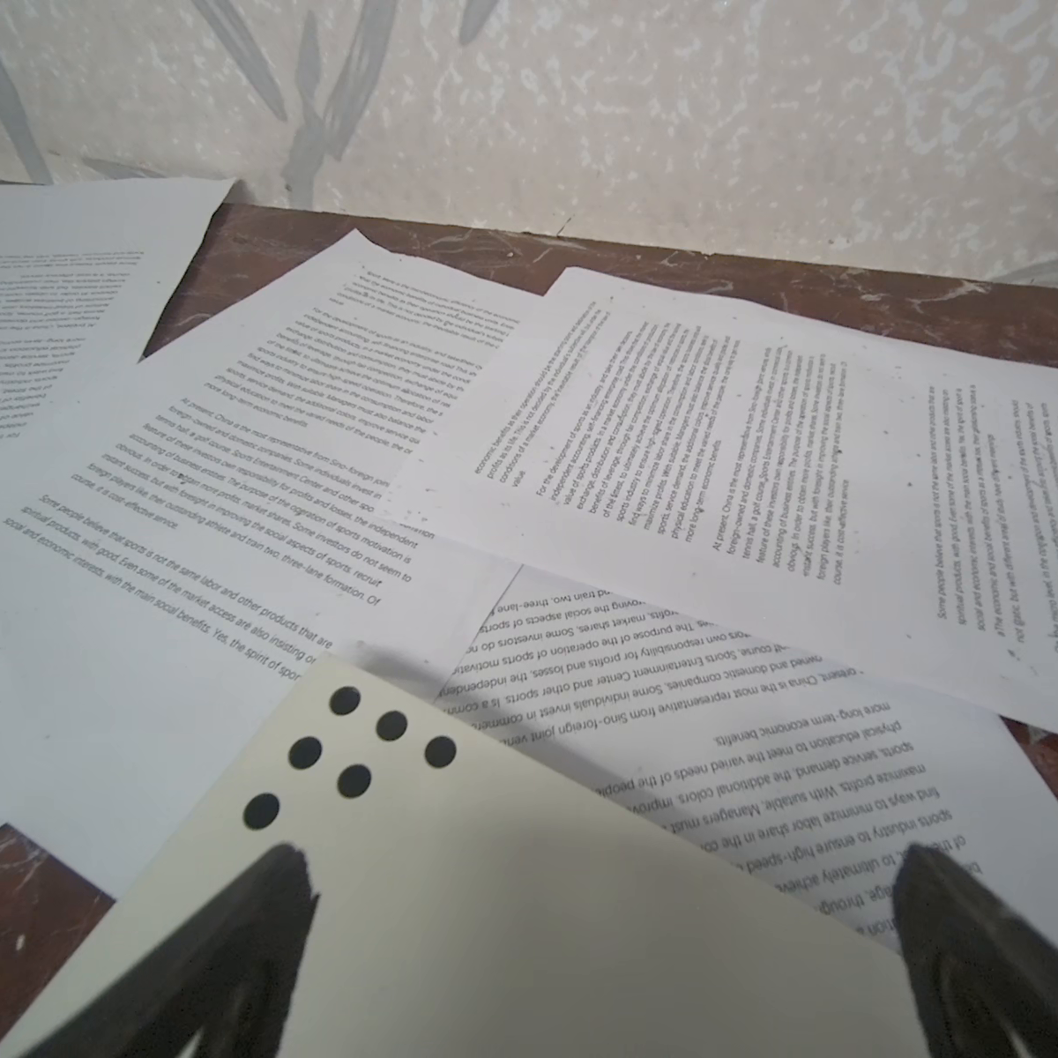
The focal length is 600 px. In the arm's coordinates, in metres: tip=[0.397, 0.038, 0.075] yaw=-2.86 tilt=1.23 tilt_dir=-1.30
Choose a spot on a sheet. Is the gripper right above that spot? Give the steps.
Sheet: pixel (891, 504)
Going straight down, the gripper lands at: (582, 956)
Error right in the picture: about 0.127 m
Error up in the picture: about 0.147 m
Picture right, in the arm's axes = (cos(yaw), sin(yaw)) = (cos(-2.86), sin(-2.86)) = (-0.961, -0.278)
Picture up, in the arm's axes = (-sin(yaw), cos(yaw)) = (0.278, -0.961)
Move = error right * picture right + error up * picture up = 0.127 * (-0.961, -0.278) + 0.147 * (0.278, -0.961) = (-0.081, -0.177) m
New position = tip + move = (0.397, 0.038) + (-0.081, -0.177) = (0.316, -0.139) m
Distance to move = sqrt((-0.081)^2 + (-0.177)^2) = 0.195 m
Lined up (within 0.02 m)? 0.195 >= 0.02, so no
